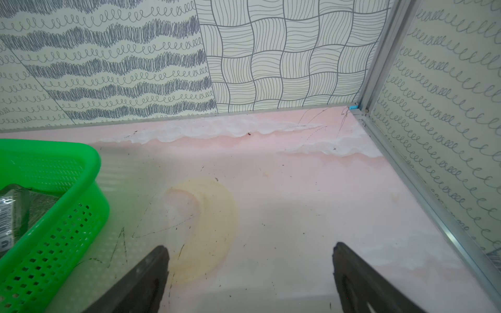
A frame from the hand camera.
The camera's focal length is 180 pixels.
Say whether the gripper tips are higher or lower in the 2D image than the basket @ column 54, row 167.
The gripper tips are lower in the 2D image.

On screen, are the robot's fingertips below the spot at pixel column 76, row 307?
No.

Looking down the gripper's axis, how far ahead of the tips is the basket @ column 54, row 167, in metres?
Projected onto the approach axis, the distance from the fingertips to the basket comes to 0.165 m.

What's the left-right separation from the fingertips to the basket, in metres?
The horizontal offset in the image from the tool tip to the basket is 0.299 m to the left.

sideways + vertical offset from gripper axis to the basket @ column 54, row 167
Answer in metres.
The alignment correction needed for the basket @ column 54, row 167 in the gripper frame is 0.299 m to the left and 0.051 m down.

